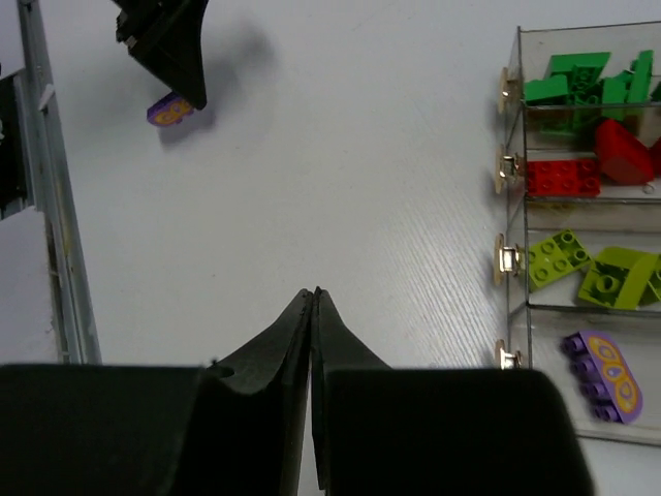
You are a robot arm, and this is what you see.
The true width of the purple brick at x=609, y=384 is 4 cm.
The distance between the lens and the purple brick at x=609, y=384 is 27 cm.
